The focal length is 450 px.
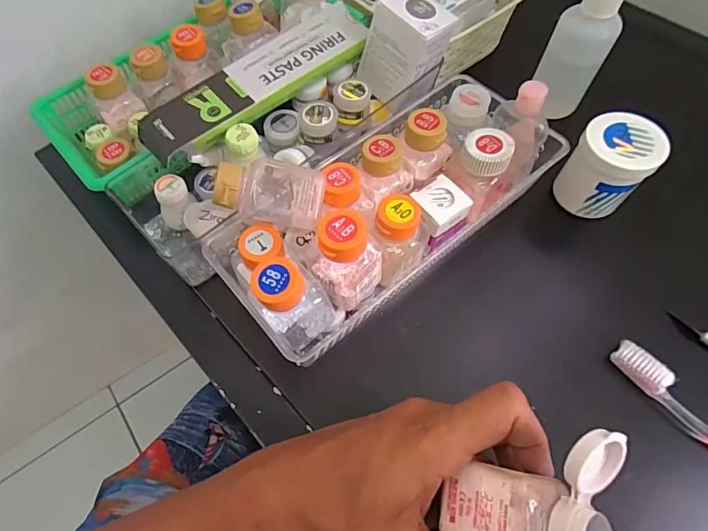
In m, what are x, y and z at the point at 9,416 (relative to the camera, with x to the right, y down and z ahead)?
(-0.656, 0.287, 0.774)

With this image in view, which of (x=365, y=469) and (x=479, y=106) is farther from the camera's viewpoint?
(x=479, y=106)

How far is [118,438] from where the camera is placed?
93.3 centimetres

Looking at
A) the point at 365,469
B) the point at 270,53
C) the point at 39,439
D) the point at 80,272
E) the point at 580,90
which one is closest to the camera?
the point at 365,469

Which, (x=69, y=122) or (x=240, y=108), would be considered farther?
(x=69, y=122)

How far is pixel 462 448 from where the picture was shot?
0.23 m

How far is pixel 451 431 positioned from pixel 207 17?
0.41m

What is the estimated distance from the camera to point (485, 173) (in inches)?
13.54

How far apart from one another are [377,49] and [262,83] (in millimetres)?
103

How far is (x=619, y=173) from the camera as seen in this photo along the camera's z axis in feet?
1.15

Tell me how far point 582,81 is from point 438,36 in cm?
14.3

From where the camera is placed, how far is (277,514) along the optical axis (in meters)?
0.23

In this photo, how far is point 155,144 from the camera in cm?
32.5

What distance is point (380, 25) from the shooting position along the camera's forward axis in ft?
1.19

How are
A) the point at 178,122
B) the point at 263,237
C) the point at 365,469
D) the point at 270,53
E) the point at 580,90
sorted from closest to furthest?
the point at 365,469, the point at 263,237, the point at 178,122, the point at 270,53, the point at 580,90

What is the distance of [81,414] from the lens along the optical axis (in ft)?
2.89

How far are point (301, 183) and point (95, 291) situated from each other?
0.66m

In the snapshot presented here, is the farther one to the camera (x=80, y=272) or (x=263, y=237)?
(x=80, y=272)

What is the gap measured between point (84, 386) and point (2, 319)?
0.919 feet

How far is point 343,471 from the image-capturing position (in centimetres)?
23.3

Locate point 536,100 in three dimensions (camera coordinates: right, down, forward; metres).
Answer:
(0.124, -0.115, 0.328)

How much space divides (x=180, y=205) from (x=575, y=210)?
0.33 metres

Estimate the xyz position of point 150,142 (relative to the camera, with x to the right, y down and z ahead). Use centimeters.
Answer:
(-15.8, -9.6, 32.9)
